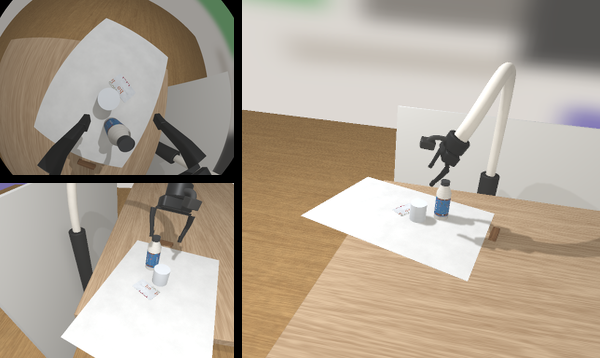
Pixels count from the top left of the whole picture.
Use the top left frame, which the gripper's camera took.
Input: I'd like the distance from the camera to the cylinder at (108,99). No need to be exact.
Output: 20 cm.
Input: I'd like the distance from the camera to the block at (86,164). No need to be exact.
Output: 19 cm.
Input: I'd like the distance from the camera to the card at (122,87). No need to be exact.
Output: 28 cm.
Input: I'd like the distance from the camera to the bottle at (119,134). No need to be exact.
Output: 14 cm.
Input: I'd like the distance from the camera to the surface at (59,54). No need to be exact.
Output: 24 cm.
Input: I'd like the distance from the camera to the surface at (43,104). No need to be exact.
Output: 20 cm.
